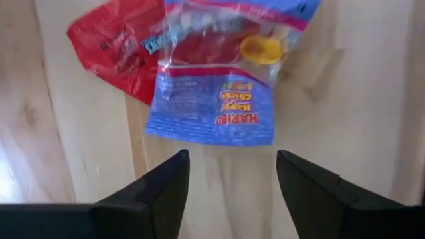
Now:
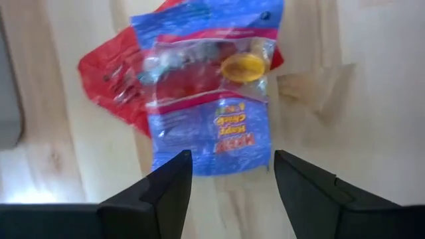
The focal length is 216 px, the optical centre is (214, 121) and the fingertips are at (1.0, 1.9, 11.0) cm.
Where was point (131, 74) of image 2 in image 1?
[133, 41]
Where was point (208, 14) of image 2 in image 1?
out of view
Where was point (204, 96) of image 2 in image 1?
[216, 68]
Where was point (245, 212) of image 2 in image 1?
[230, 176]
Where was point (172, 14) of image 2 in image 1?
out of view
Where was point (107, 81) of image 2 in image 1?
[104, 48]
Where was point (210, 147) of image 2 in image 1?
[211, 118]
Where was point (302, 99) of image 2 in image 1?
[295, 76]
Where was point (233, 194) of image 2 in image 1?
[221, 160]
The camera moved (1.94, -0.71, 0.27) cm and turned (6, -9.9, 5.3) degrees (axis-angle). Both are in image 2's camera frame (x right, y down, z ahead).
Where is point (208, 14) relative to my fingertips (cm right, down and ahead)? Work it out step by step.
In image 1: out of view, so can't triangulate
Depth ≈ 9.1 cm
Right of the camera = (x − centre x) × depth ÷ focal length = (208 − 214) × 9.1 ÷ 216 = -0.3 cm
Down from the camera = (y − centre y) × depth ÷ focal length = (14 − 121) × 9.1 ÷ 216 = -4.5 cm
Offset = (right, down, depth) − fingertips = (-0.3, -4.5, 9.1) − (1.0, 1.9, 11.0) = (-1.3, -6.4, -1.9) cm
Between the fingers? no
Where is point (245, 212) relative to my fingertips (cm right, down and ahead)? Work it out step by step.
In image 1: (230, 176)
Lens distortion: small
Corrected for the turn = (230, 176) rotated by (-6, 9.9, -5.3) degrees = (276, 199)
Disparity in x = 276 − 245 = 31 px
Pixels from centre = 276 − 214 = 62 px
Depth = (focal length × move right − pixels from centre × move ahead) ÷ disparity = (216 × 1.94 − 62 × 0.27) ÷ 31 = (419.04 − 16.74) ÷ 31 = 402.3 ÷ 31 = 13.0 cm
Right of the camera = (x − centre x) × depth ÷ focal length = (245 − 214) × 13.0 ÷ 216 = 1.9 cm
Down from the camera = (y − centre y) × depth ÷ focal length = (212 − 121) × 13.0 ÷ 216 = 5.5 cm
Offset = (right, down, depth) − fingertips = (1.9, 5.5, 13.0) − (1.0, 1.9, 11.0) = (0.9, 3.6, 2.0) cm
Between the fingers? no
